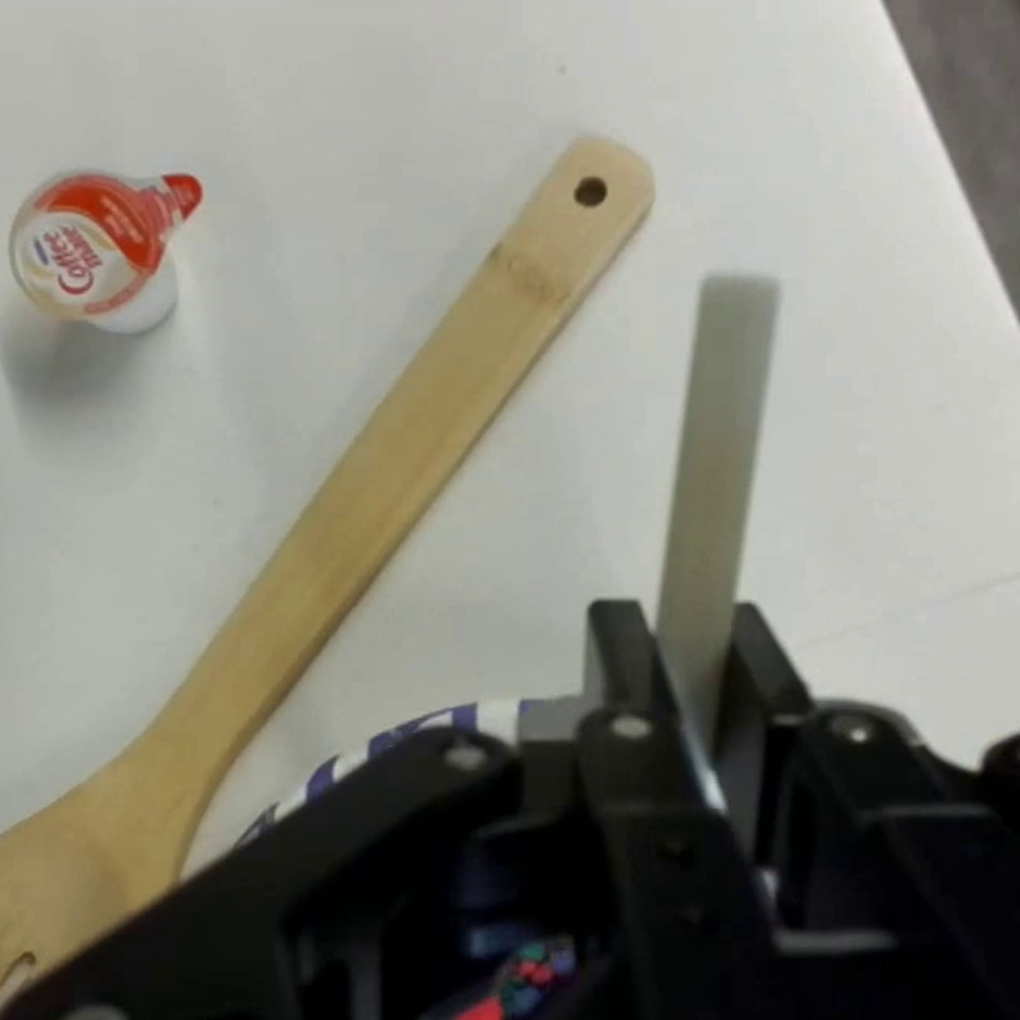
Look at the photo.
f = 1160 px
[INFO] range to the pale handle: 148 mm
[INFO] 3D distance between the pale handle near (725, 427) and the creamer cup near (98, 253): 177 mm
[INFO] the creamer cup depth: 268 mm
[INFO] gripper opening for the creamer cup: 38 mm
